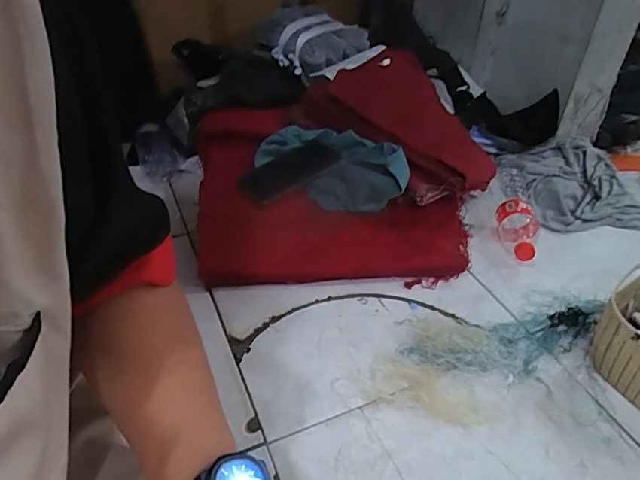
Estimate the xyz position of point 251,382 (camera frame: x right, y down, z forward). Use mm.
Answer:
(-87, 182, 592)

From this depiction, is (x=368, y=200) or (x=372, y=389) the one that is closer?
(x=372, y=389)

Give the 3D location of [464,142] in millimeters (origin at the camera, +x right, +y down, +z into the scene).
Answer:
(254, -171, 814)

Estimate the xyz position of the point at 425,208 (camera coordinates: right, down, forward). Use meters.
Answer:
(0.160, -0.047, 0.705)

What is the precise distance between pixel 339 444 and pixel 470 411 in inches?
6.47

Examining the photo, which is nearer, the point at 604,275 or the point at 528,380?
the point at 528,380

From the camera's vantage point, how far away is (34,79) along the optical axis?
20.4cm

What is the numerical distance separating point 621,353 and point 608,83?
1.888ft

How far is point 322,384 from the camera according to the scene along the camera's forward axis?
0.596m

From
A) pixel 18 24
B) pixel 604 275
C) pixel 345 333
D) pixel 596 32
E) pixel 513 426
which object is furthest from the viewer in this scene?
pixel 596 32

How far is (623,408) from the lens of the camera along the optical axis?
0.575 meters

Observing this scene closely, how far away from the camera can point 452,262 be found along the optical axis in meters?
0.736

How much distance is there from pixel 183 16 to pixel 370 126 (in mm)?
550

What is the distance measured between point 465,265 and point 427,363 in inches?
7.78

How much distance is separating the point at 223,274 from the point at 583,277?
578mm

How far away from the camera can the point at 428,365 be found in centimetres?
61.7

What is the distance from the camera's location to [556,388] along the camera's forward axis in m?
0.600

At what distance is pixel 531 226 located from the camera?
78.4 cm

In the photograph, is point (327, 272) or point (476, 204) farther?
point (476, 204)

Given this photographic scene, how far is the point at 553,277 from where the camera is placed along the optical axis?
0.753 m

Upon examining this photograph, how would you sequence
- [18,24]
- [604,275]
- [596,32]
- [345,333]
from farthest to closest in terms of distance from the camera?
[596,32] > [604,275] > [345,333] > [18,24]

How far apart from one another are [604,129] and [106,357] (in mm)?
1271

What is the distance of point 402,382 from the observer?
600mm
